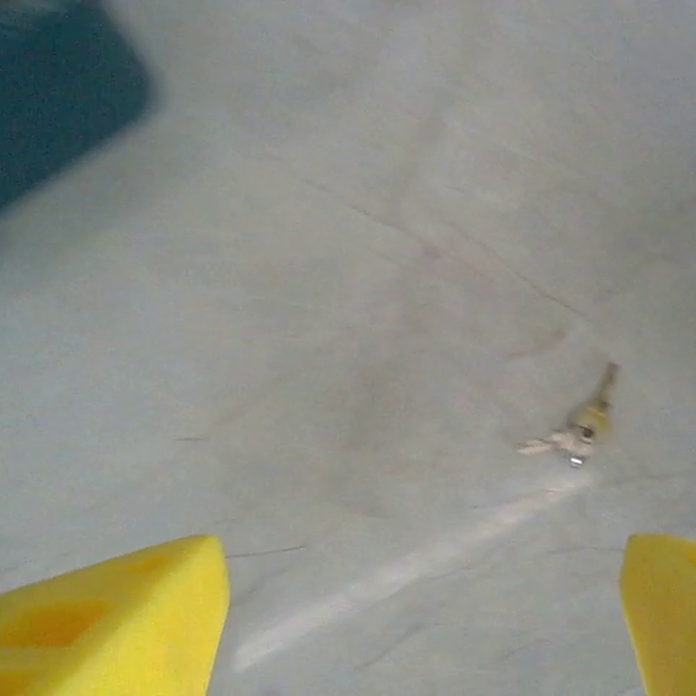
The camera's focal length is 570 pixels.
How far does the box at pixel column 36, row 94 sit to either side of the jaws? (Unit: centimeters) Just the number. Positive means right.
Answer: -10.9
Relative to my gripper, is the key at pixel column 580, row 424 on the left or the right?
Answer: right
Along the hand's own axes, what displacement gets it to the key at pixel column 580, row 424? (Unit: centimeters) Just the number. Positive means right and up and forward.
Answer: [5.8, -4.2, 10.5]
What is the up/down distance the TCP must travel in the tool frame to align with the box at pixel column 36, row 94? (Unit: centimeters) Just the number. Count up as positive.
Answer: 6.7
